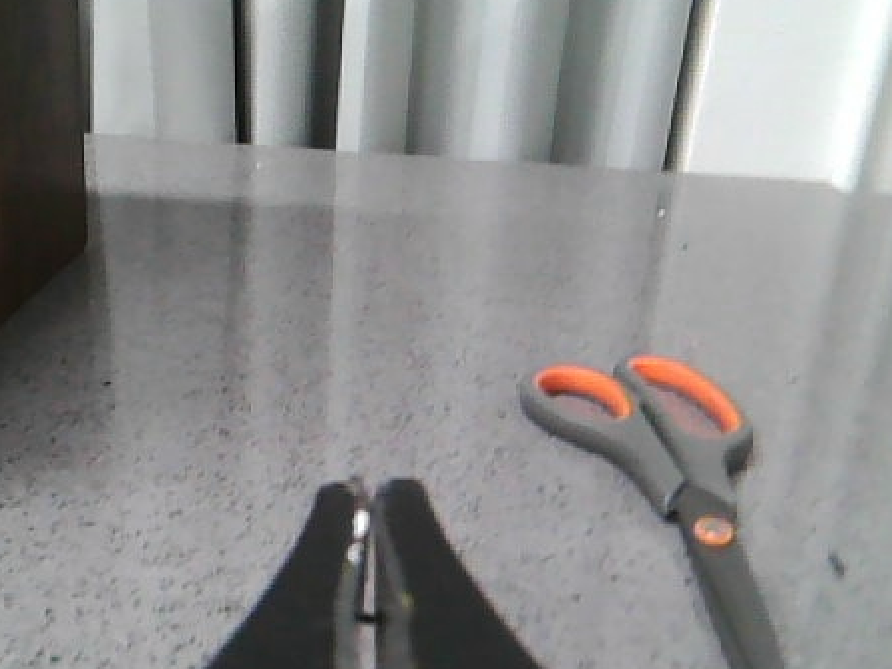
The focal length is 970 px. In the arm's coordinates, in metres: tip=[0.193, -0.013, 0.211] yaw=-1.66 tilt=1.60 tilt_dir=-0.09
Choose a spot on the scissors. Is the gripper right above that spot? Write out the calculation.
Scissors: at (681, 464)
Where the gripper would land: below the image
Offset right in the image ≈ 0.100 m
Offset up in the image ≈ 0.183 m
Image right, in the arm's axes = (cos(yaw), sin(yaw)) = (cos(-1.66), sin(-1.66)) = (-0.089, -0.996)
Image up, in the arm's axes = (-sin(yaw), cos(yaw)) = (0.996, -0.089)
Move = offset right · image right + offset up · image up = 0.100 · (-0.089, -0.996) + 0.183 · (0.996, -0.089) = (0.173, -0.116) m
Target = tip + move = (0.193, -0.013) + (0.173, -0.116) = (0.366, -0.129) m
Distance to move = √(0.173² + (-0.116)²) = 0.208 m
Lined up (within 0.02 m)? 0.208 ≥ 0.02, so no
